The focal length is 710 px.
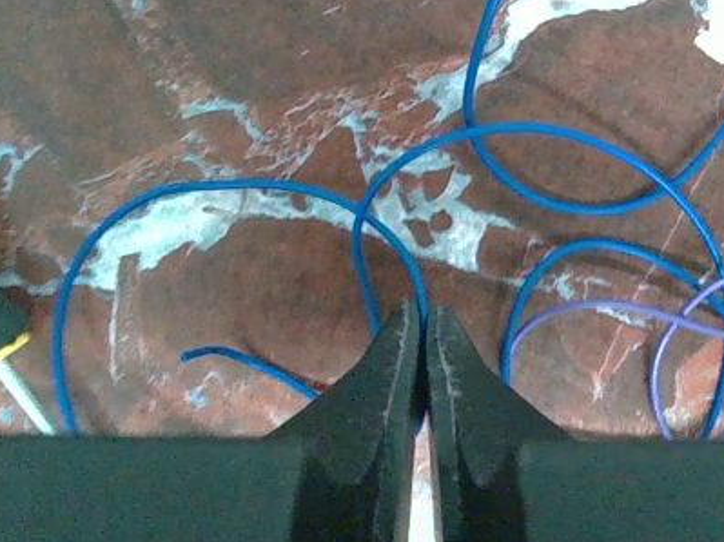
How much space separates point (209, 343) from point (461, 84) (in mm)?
78

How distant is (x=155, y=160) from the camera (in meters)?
0.151

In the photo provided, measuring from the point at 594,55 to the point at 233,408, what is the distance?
0.365 ft

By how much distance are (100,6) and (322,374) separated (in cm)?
9.0

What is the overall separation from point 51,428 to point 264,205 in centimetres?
6.4

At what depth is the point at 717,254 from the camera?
158 mm

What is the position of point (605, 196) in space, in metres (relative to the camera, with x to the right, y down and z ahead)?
(0.055, -0.017, 0.155)

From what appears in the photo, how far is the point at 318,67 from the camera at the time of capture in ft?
0.487

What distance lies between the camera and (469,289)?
15.8 centimetres

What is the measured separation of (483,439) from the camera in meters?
0.079

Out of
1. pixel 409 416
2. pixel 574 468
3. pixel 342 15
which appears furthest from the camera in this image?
pixel 342 15

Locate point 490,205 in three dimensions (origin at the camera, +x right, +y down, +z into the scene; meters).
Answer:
(0.028, -0.014, 0.155)

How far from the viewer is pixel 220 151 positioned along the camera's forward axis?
0.496ft

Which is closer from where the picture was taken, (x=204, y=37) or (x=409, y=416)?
(x=409, y=416)

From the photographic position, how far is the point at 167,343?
0.519 feet

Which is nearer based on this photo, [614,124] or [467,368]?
[467,368]

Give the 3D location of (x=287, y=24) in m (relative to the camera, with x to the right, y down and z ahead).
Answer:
(-0.015, -0.051, 0.147)

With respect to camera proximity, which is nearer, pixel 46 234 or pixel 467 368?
pixel 467 368

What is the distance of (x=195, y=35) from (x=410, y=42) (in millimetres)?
45

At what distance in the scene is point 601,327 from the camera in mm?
160

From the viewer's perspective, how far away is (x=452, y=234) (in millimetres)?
156

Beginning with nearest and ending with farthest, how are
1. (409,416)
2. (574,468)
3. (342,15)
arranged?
(574,468), (409,416), (342,15)

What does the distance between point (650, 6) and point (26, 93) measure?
0.133 m
